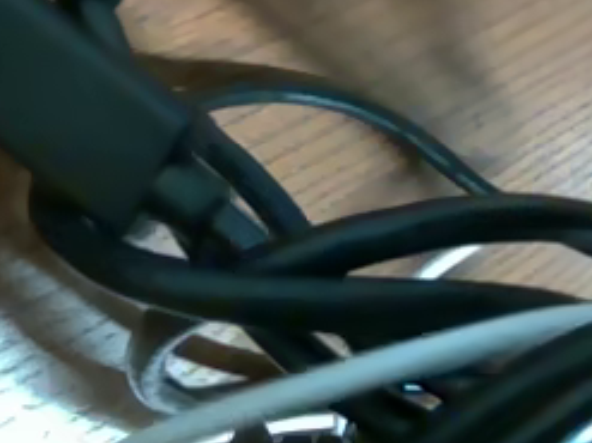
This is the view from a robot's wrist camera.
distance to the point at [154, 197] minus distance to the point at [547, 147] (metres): -0.097
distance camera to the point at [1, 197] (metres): 0.115
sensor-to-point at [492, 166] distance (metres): 0.178
